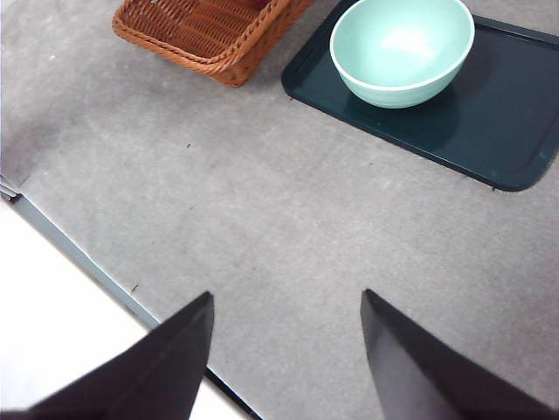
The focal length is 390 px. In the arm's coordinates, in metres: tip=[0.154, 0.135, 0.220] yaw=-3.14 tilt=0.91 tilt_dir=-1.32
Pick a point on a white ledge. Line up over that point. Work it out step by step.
White ledge: pixel (61, 324)
Where the gripper would land: (365, 374)
Offset right in the picture ≈ -0.281 m
Offset up in the picture ≈ 0.047 m
Picture right, in the arm's axes = (cos(yaw), sin(yaw)) = (cos(-3.14), sin(-3.14)) = (-1.000, -0.002)
Picture up, in the arm's axes = (-sin(yaw), cos(yaw)) = (0.002, -1.000)
Move = offset right · picture right + offset up · picture up = -0.281 · (-1.000, -0.002) + 0.047 · (0.002, -1.000) = (0.281, -0.046) m
Target = tip + move = (0.154, 0.135) + (0.281, -0.046) = (0.435, 0.089) m
Length of the move = √(0.281² + (-0.046)²) = 0.285 m
Lined up already (within 0.02 m)? 0.285 ≥ 0.02, so no
